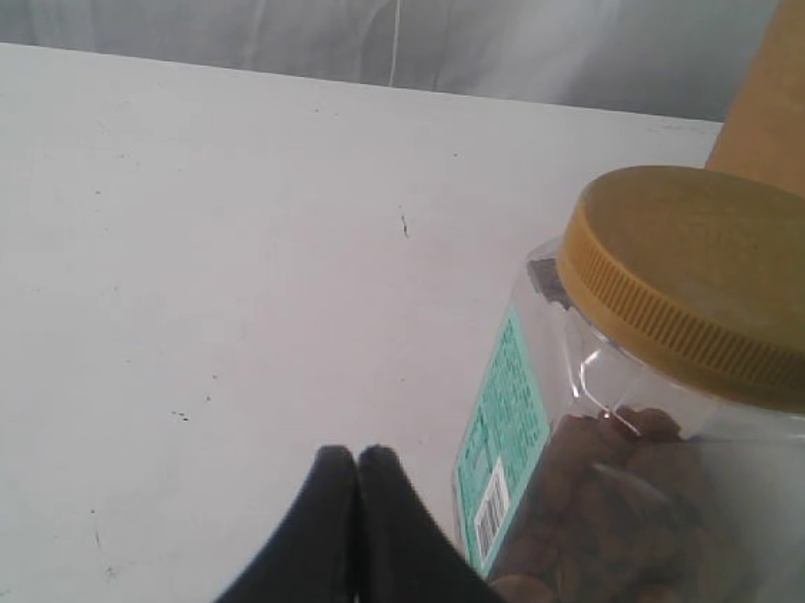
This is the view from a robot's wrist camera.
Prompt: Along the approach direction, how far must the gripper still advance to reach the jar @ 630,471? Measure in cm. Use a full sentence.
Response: The along-axis distance from the fingertips to the jar @ 630,471 works out to 6.0 centimetres.

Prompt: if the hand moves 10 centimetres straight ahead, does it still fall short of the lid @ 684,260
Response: No.

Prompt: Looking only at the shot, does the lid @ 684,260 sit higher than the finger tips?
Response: Yes.

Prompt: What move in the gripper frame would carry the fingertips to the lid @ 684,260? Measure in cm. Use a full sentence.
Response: You'd move 8.5 centimetres to the right, 2.0 centimetres up and 7.4 centimetres forward.

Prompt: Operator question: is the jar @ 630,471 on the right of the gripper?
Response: Yes.

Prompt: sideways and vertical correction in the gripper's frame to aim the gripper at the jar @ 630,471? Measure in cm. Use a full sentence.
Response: The gripper should go 7.3 centimetres to the right and 3.4 centimetres down.

